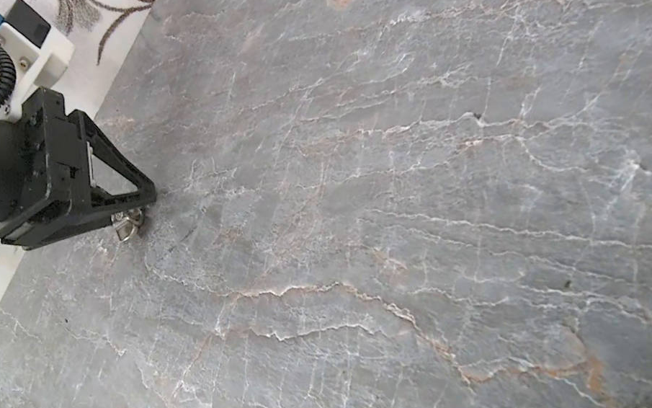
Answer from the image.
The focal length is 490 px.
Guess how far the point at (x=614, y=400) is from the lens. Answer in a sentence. I'd say 15.4 cm.
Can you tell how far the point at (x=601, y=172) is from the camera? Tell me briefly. Close to 18.7 cm.
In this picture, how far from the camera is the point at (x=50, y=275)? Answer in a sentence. It's about 40.9 cm away.
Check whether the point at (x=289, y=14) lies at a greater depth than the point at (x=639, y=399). yes
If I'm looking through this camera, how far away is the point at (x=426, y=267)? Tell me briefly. Estimated at 20.6 cm.
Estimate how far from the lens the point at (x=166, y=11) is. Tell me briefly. Close to 47.7 cm.
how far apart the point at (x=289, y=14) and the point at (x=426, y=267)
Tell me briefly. About 20.7 cm apart.
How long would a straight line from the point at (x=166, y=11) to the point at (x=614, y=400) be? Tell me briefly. About 46.3 cm.
